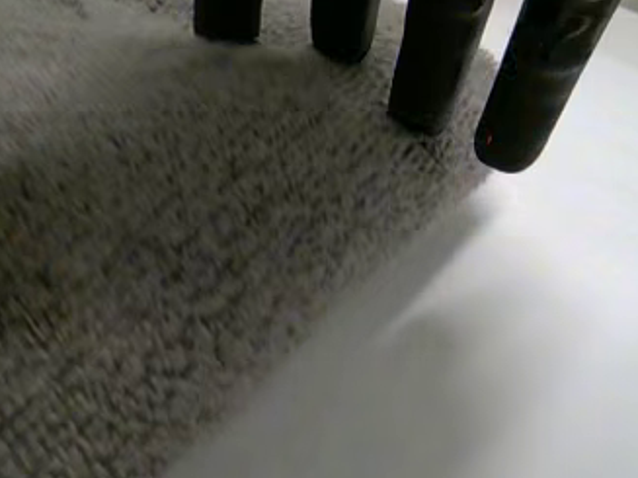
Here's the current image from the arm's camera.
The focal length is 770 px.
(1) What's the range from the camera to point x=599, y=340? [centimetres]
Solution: 21.7 cm
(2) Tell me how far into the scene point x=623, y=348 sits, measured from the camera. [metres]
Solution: 0.217 m
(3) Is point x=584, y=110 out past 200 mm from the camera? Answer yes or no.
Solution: Yes
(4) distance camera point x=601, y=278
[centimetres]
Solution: 24.8 cm
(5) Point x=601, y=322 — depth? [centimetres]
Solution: 22.6 cm
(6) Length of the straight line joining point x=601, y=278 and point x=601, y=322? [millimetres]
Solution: 26 mm
